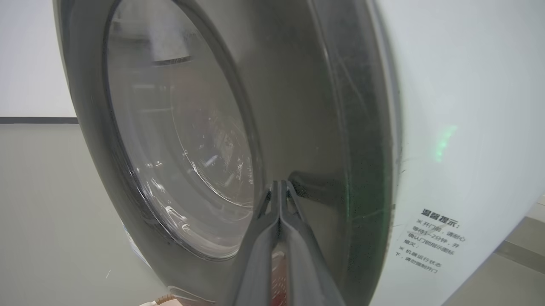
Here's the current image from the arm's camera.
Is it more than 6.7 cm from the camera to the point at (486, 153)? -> Yes
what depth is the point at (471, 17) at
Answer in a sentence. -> Its depth is about 10.2 cm.
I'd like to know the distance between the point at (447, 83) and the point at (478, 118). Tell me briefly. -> approx 2.8 cm
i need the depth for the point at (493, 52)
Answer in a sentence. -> I'd estimate 10.0 cm.
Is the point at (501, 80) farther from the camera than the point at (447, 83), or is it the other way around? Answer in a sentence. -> That would be the point at (447, 83).
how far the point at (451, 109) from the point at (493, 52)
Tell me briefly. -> Somewhere around 3.6 cm.
